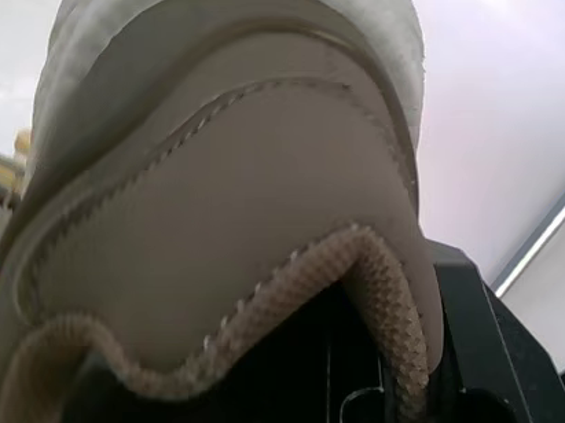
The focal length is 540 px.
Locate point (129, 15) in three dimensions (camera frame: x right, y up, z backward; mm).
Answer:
(-24, 31, -89)

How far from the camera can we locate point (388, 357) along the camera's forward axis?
6.1cm

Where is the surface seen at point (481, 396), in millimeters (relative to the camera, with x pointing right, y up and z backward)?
(22, -20, -57)

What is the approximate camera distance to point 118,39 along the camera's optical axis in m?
0.09

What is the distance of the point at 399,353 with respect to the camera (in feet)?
0.20

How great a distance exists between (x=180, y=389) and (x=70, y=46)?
6.7 cm

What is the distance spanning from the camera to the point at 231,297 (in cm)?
5.6

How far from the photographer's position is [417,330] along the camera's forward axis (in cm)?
6.0

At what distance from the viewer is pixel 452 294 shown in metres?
0.07

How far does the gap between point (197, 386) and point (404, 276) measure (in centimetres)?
2.5

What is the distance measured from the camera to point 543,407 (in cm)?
5.6

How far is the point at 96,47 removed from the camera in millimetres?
92

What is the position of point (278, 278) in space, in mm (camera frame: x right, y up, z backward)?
(0, -7, -55)

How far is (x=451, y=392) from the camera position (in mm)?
60
